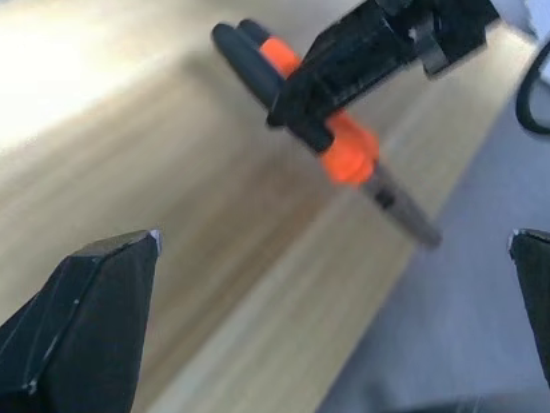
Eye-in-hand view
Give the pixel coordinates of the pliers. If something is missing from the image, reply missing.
(350, 154)
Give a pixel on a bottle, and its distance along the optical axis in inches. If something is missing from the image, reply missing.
missing
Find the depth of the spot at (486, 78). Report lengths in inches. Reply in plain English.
That's 16.9 inches.
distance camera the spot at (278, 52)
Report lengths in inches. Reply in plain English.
The depth is 11.5 inches.
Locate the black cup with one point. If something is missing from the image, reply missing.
missing
